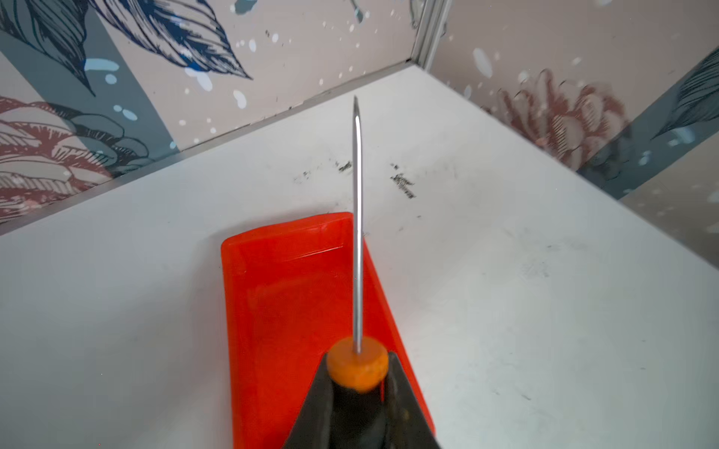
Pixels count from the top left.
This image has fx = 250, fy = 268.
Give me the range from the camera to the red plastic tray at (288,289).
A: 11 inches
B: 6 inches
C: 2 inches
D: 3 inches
A: 11 inches
